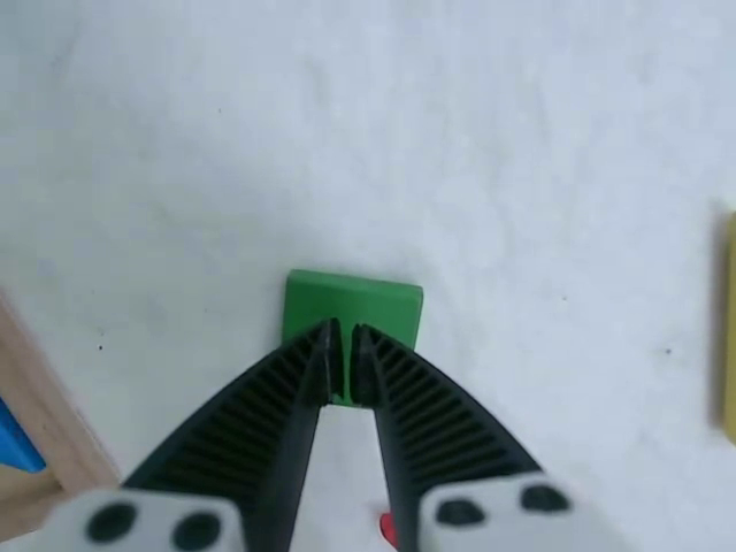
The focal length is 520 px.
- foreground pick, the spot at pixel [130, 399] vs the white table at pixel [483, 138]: the white table at pixel [483, 138]
